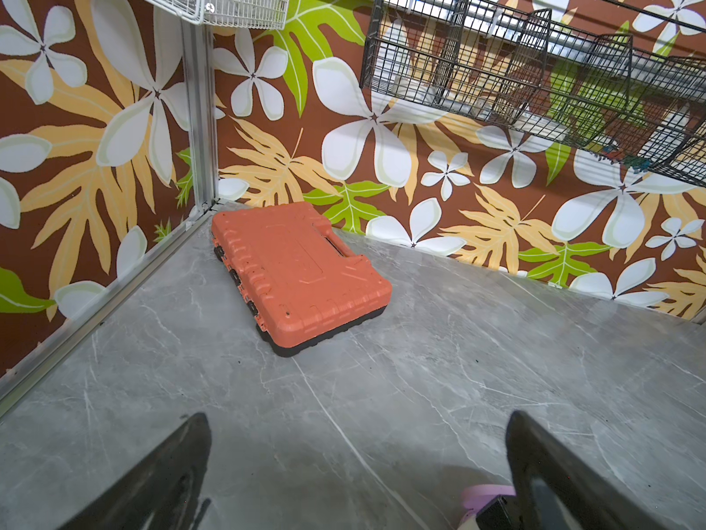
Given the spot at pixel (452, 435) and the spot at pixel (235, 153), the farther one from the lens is the spot at pixel (235, 153).
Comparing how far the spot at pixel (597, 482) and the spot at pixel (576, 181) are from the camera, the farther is the spot at pixel (576, 181).
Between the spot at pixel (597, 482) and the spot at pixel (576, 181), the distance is 26.5 inches.
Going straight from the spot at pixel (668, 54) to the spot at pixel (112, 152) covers 33.1 inches.
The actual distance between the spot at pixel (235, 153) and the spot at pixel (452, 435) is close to 24.0 inches.
